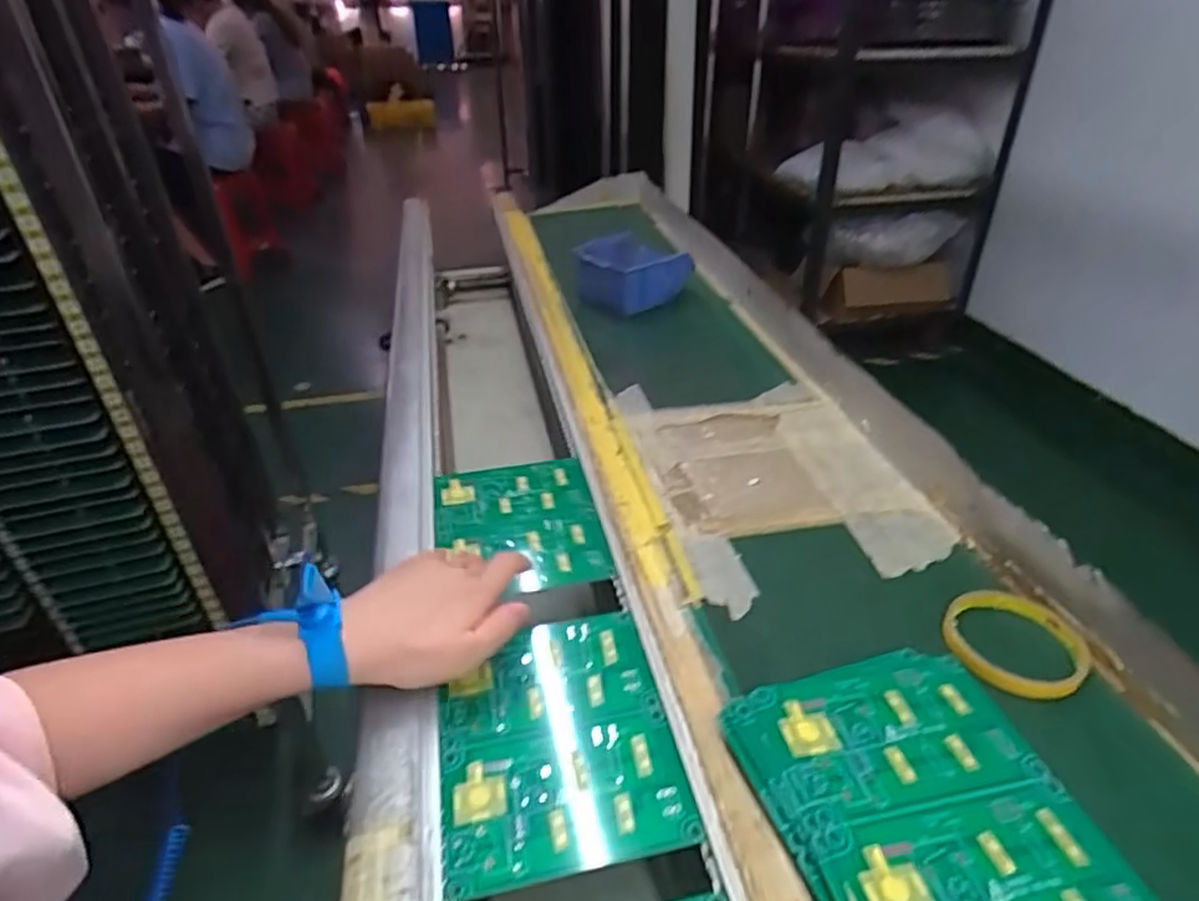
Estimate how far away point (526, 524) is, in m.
0.60
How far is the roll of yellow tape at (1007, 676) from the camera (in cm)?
46.5
